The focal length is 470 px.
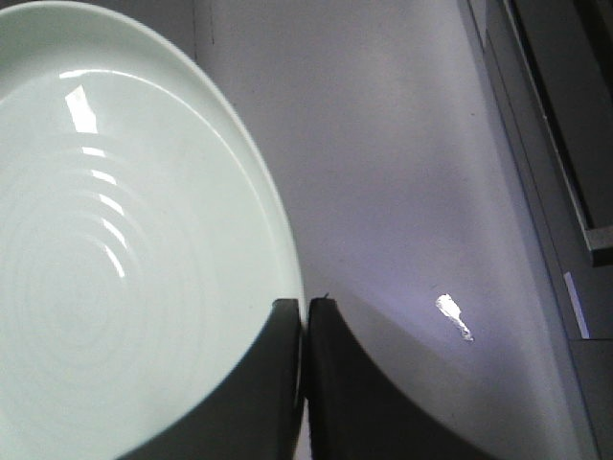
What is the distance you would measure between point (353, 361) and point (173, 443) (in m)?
0.037

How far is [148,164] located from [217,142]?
24 mm

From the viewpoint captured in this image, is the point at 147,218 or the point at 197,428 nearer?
the point at 197,428

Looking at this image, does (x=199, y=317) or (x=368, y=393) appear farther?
(x=199, y=317)

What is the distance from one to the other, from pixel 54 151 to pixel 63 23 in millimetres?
41

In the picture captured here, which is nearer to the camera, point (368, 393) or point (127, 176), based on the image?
point (368, 393)

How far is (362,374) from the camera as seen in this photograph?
0.082 metres

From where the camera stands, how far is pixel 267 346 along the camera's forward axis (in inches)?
3.55

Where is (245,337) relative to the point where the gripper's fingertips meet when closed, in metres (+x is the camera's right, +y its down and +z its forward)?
(-0.017, 0.005, 0.016)

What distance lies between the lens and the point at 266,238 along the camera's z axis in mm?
137

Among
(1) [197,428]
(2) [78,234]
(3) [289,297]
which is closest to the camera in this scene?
(1) [197,428]

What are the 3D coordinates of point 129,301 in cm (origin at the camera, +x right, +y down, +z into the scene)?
(-5.5, 2.7, 14.9)

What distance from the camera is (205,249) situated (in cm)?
14.2

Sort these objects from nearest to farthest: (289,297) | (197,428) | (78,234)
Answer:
(197,428)
(289,297)
(78,234)

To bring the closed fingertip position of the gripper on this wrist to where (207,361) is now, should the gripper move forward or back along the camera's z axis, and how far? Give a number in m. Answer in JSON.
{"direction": "forward", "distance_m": 0.020}

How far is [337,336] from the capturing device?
9.5 cm

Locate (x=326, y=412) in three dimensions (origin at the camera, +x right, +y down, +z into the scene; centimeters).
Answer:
(0.3, 3.0, 7.2)

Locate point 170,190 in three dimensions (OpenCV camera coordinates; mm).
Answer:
(-42, -8, 146)

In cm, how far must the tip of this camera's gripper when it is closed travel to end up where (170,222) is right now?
5.6

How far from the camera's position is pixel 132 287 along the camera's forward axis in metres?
0.149

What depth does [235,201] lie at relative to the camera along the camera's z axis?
14.0 centimetres

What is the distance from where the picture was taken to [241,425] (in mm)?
65

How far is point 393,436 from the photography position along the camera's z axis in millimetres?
64

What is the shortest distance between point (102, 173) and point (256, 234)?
56 millimetres

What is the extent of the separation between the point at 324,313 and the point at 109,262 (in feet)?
0.266

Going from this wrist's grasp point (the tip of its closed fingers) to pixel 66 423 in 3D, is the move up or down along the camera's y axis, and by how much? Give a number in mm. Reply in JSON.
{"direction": "down", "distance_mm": 37}

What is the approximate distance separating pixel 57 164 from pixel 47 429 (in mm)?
87
